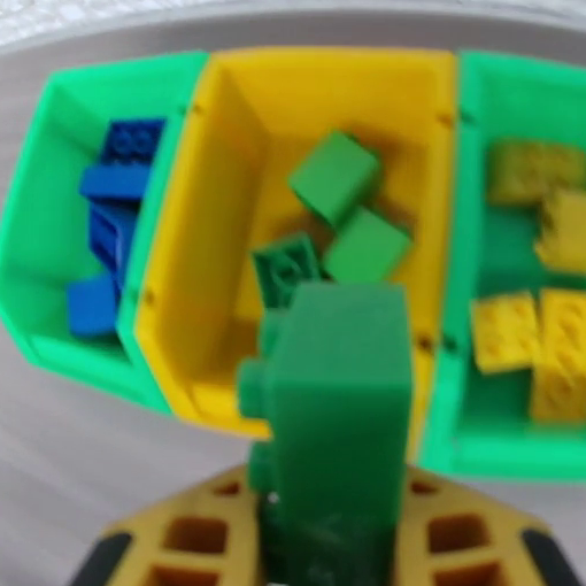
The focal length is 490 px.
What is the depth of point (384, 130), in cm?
25.3
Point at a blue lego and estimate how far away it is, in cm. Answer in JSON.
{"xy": [92, 298], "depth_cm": 25.2}
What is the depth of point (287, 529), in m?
0.06
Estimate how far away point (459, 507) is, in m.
0.07
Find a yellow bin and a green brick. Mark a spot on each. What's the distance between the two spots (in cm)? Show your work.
Yellow bin: pixel (264, 103), depth ≈ 24.7 cm
Green brick: pixel (340, 171), depth ≈ 23.7 cm
Difference across the image ≈ 5.6 cm
Depth difference = 24.7 - 23.7 = 1.0 cm
Straight-line distance = √(difference across the image² + depth difference²) = √(5.6² + 1.0²) = 5.7 cm
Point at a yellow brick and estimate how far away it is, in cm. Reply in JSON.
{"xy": [507, 341], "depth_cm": 21.1}
